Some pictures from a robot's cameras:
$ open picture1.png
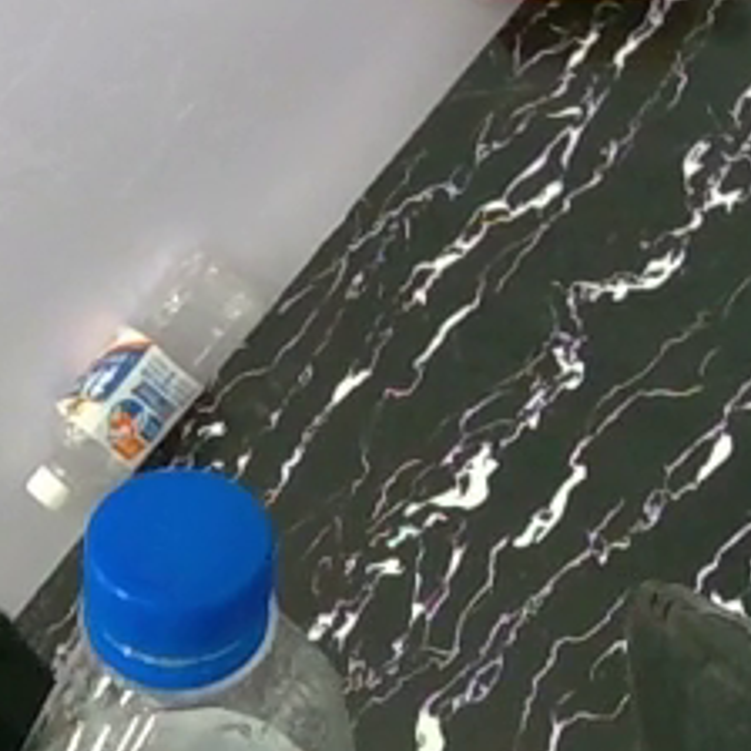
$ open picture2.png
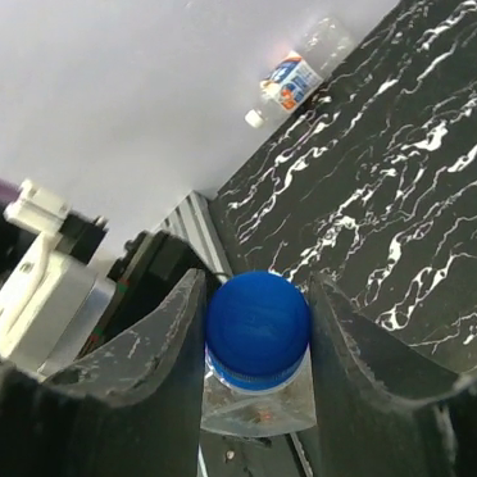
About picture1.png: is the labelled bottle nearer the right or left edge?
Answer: Left
